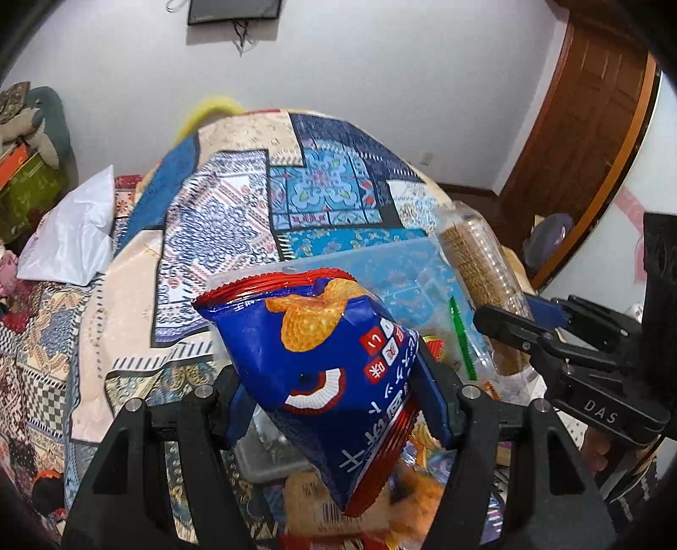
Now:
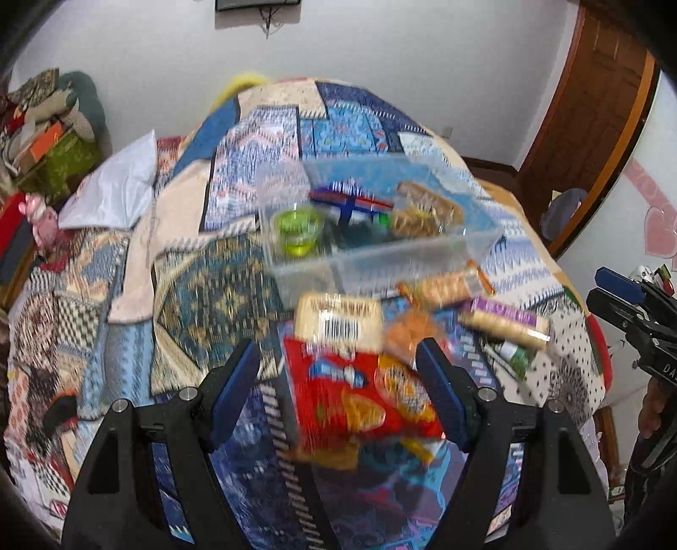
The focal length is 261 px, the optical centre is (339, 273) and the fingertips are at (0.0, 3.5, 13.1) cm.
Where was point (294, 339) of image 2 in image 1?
[293, 536]
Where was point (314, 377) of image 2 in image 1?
out of view
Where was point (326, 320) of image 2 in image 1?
[326, 505]
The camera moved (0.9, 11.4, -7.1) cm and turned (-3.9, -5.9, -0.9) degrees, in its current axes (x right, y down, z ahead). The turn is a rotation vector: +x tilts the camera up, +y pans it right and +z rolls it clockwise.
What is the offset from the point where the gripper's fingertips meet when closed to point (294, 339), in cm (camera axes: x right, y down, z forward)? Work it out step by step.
Same point in image 1: (293, 536)
Lens distortion: too large to triangulate
Estimated depth ~ 17.7 cm
Right of the camera ~ -3.2 cm
Down from the camera ~ 4.7 cm
From the fingertips = (right, down, depth) - fingertips = (-3.2, 4.7, 17.7) - (0.0, 3.5, 13.1) = (-3.2, 1.2, 4.6) cm
If I closed now, would that point be between the fingertips? no
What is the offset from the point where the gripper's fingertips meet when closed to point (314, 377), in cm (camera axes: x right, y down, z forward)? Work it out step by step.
Same point in image 1: out of view, so can't triangulate
Estimated depth ~ 14.5 cm
Right of the camera ~ -1.5 cm
Down from the camera ~ 6.2 cm
From the fingertips = (right, down, depth) - fingertips = (-1.5, 6.2, 14.5) - (0.0, 3.5, 13.1) = (-1.5, 2.7, 1.4) cm
If I closed now, would that point be between the fingertips? no
